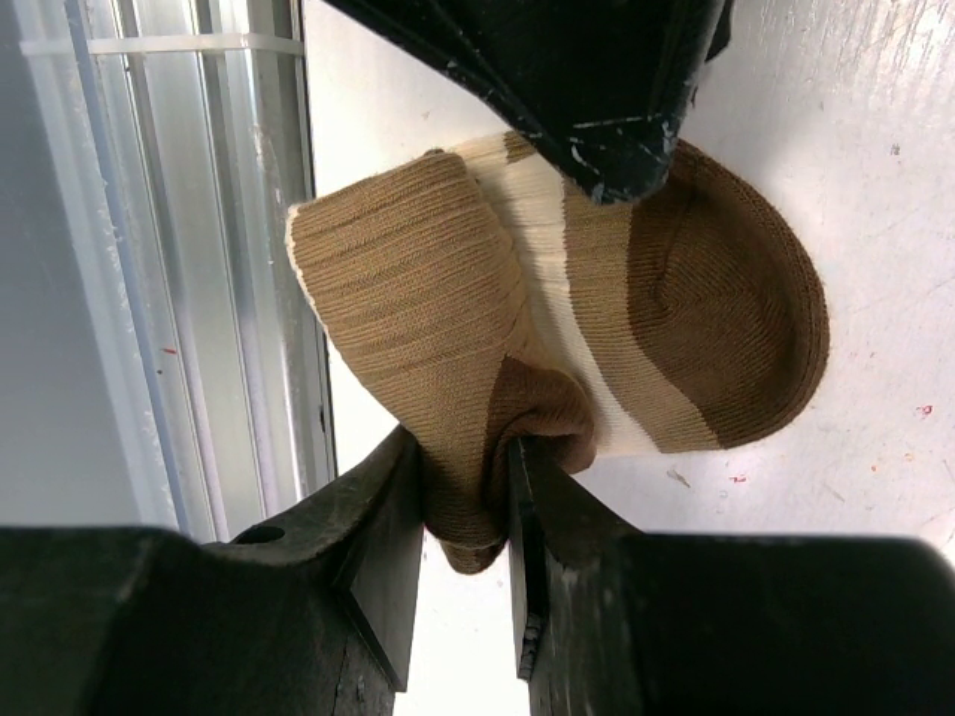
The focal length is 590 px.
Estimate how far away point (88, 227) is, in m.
0.199
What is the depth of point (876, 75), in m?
0.108
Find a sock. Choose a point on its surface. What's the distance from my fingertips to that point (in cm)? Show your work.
Where the fingertips would meet: at (468, 428), depth: about 14.9 cm
Sock: at (406, 264), depth: about 11.6 cm
Ahead = object depth - fingertip depth = 11.6 - 14.9 = -3.3 cm
Right of the fingertips: about -1.1 cm
Down from the fingertips: about -3.6 cm
Total distance = sqrt(ahead^2 + right^2 + down^2) = sqrt((-3.3)^2 + (-1.1)^2 + (-3.6)^2) = 5.0 cm
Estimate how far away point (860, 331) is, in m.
0.125
